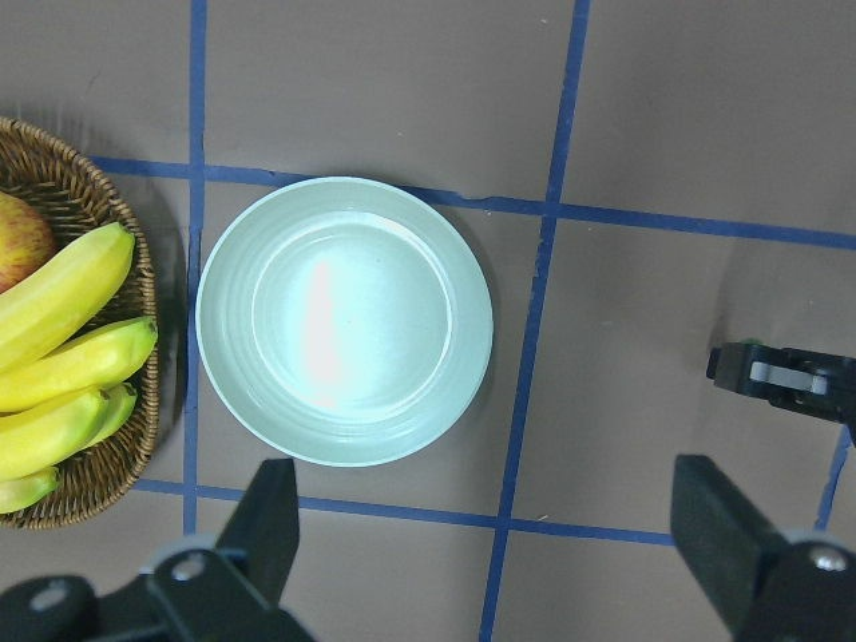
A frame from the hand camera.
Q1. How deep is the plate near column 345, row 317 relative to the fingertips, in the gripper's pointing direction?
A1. 274 mm.

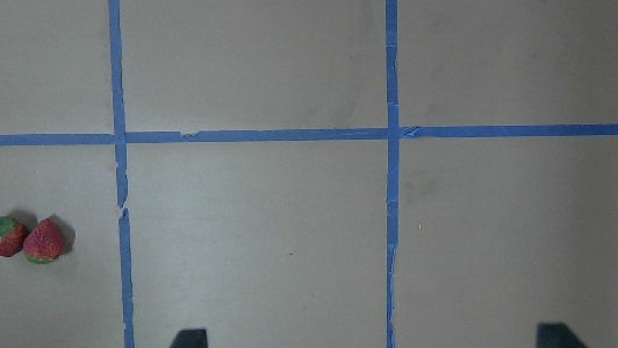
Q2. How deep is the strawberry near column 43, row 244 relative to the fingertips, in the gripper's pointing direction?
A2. 297 mm.

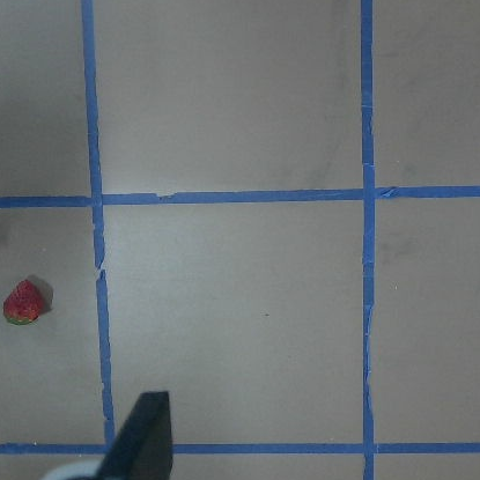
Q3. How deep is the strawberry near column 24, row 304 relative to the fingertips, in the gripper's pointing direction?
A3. 301 mm.

